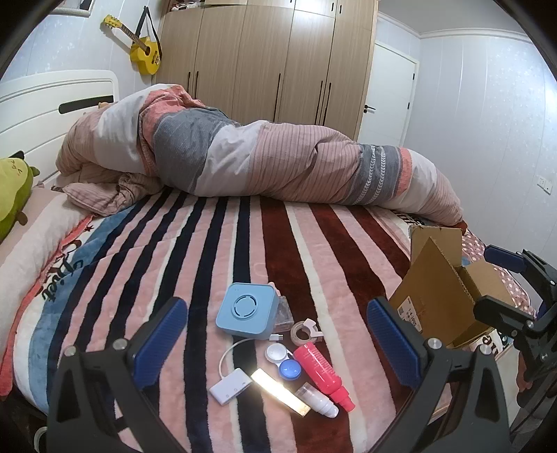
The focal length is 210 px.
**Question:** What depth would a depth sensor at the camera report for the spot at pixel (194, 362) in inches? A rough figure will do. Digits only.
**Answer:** 10

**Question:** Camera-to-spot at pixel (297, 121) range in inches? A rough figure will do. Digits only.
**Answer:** 74

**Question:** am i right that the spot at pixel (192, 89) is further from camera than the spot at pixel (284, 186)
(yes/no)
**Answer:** Yes

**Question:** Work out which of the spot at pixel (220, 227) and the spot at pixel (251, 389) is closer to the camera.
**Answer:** spot at pixel (251, 389)

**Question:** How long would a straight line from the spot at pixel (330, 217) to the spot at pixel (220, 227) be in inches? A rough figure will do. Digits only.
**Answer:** 13

